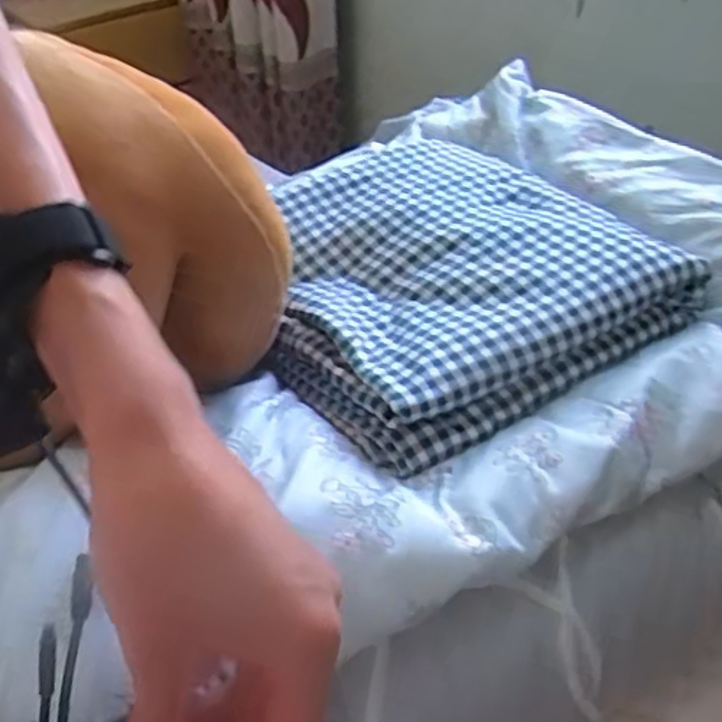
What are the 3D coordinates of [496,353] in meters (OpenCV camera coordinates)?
(0.087, -0.005, 0.537)

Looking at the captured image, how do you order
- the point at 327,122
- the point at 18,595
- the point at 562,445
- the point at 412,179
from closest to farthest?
the point at 18,595 < the point at 562,445 < the point at 412,179 < the point at 327,122

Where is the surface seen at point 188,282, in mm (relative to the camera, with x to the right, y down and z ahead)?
(-108, -49, 503)

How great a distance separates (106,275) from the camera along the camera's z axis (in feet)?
0.979

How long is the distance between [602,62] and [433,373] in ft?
3.314

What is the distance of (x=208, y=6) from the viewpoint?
71.20 inches

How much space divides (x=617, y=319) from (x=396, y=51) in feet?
3.762

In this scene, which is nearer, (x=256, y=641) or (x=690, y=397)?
(x=256, y=641)

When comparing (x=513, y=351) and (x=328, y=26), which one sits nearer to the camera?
(x=513, y=351)

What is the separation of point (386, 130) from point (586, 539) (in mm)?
548

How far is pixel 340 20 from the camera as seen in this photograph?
1607 mm

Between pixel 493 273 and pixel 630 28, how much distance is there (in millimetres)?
868

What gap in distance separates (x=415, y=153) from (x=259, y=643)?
0.577 meters

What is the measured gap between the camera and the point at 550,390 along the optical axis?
564 mm

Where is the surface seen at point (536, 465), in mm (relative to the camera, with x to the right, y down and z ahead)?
(105, 63, 498)

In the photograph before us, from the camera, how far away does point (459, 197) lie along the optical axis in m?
0.696

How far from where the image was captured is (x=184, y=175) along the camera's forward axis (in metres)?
0.473

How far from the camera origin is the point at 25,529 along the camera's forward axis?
1.434 feet

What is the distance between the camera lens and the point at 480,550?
0.450 meters

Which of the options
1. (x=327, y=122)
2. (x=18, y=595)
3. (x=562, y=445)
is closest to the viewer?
(x=18, y=595)

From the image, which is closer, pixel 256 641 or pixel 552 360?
pixel 256 641

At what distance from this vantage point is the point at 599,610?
0.496 m

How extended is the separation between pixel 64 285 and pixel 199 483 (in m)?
0.086
